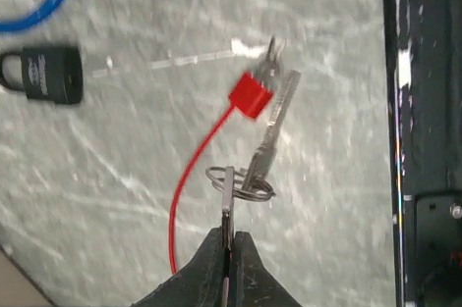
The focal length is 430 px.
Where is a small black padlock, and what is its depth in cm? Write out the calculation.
Location: (51, 62)
Edge pixels: (38, 46), (38, 99)
Size in the image = 99 - 46 = 53 px
Physical size ≈ 4.9 cm
Depth = focal length · physical size / size in the image = 430 · 4.9 / 53 = 39.8 cm
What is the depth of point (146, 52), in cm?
40.0
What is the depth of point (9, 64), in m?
0.423
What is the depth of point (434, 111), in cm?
37.6
